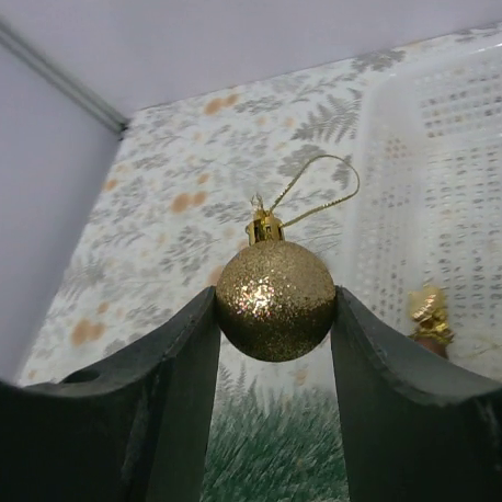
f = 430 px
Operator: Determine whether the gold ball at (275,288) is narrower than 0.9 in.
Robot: no
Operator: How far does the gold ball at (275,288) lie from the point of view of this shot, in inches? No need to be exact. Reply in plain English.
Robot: The estimated depth of the gold ball at (275,288) from the camera is 5 in.
